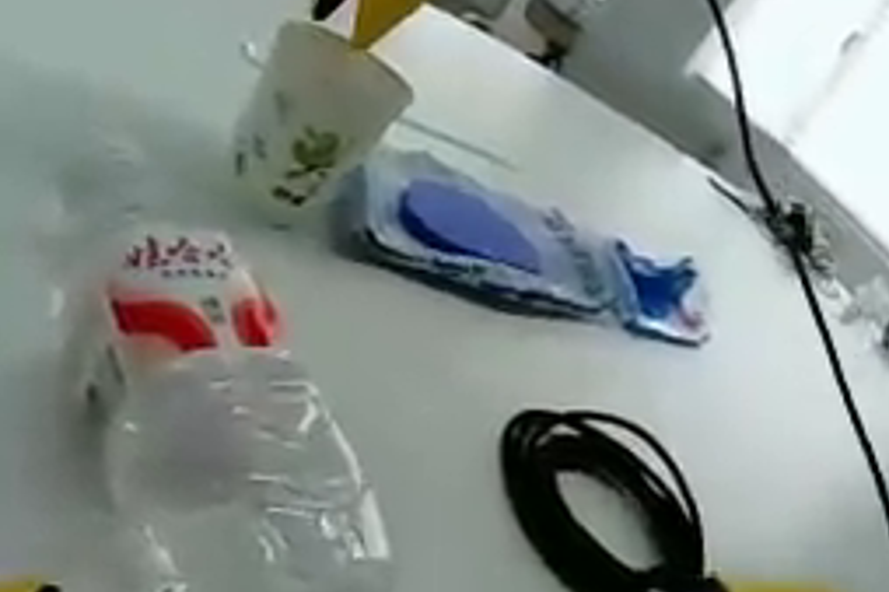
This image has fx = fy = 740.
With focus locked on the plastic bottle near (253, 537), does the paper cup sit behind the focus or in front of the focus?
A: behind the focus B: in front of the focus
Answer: A
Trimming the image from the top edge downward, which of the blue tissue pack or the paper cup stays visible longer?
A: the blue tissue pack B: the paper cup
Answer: A
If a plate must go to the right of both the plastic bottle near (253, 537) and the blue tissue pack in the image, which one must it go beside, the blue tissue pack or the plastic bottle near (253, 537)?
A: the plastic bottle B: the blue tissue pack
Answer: B
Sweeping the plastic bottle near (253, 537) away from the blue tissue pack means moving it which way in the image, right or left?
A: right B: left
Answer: B
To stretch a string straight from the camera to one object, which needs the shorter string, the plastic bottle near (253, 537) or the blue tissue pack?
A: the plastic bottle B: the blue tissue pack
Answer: A
